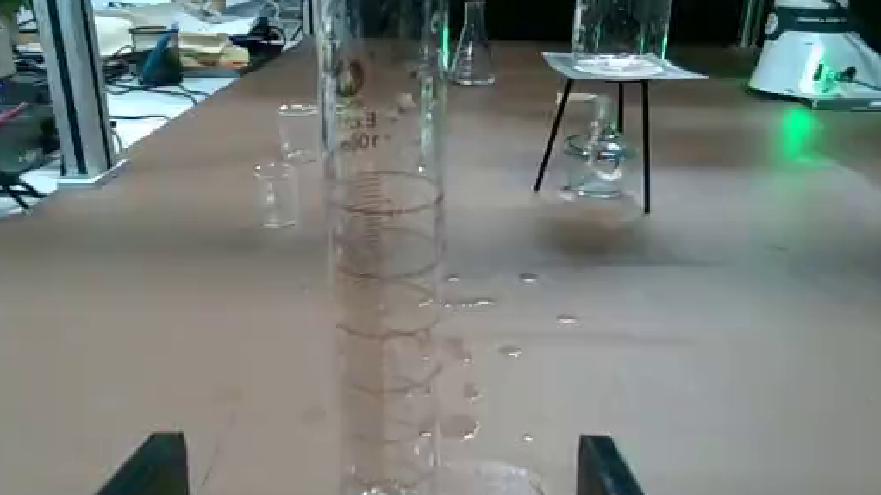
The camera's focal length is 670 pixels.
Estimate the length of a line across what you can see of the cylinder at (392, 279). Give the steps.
Physical size ~ 2.8 cm
Endpoints: (331, 278), (438, 281)
Apparent size = sqrt((438 - 331)**2 + (281 - 278)**2) = 107 px
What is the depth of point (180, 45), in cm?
126.7
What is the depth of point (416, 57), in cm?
15.3
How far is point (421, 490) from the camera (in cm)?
20.6
